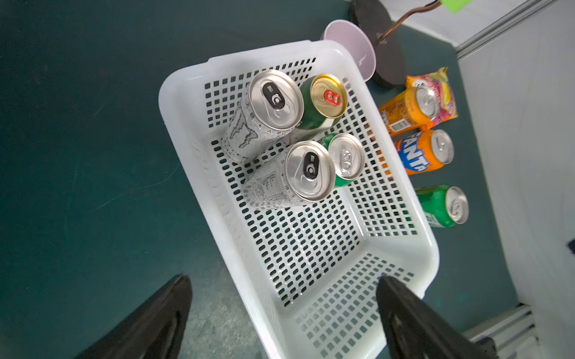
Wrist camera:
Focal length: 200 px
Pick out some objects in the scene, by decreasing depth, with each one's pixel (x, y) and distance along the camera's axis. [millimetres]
colorful snack bag: [438, 81], 481 mm
black round base: [371, 16], 451 mm
pink cup: [346, 33], 365 mm
orange soda can: [412, 108], 319 mm
white plastic basket: [306, 278], 311 mm
orange soda can: [427, 150], 310 mm
green soda can: [443, 205], 303 mm
green soda can: [325, 96], 239 mm
green soda can: [347, 153], 235 mm
white energy drink can: [304, 174], 178 mm
white energy drink can: [268, 109], 175 mm

